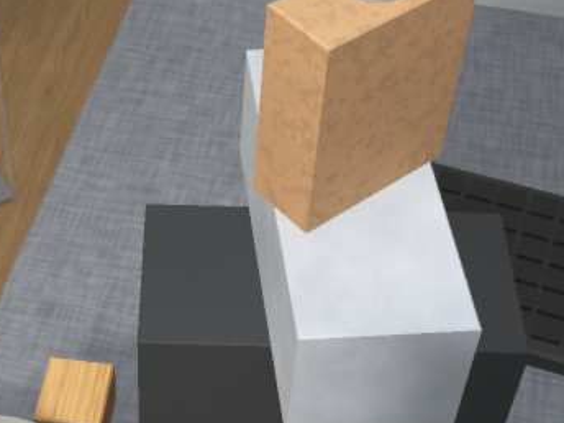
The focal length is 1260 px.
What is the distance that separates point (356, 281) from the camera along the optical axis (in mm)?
437

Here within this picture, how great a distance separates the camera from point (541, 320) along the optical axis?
71.3 cm

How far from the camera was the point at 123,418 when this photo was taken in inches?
26.20

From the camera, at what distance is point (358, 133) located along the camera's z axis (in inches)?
17.06
